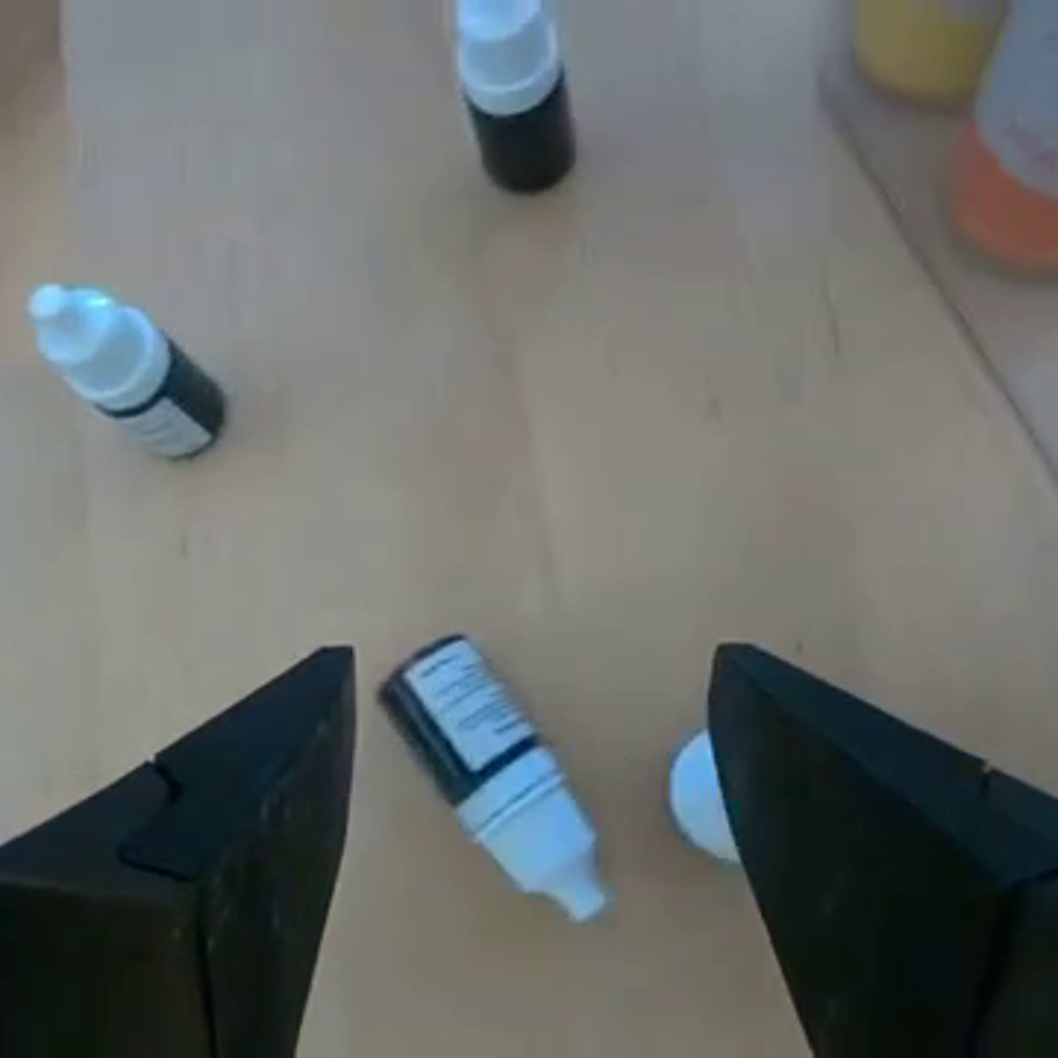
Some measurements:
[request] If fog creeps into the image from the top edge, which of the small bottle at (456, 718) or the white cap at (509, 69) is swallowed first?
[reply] the white cap
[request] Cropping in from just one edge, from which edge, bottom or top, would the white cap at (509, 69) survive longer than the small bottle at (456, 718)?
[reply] bottom
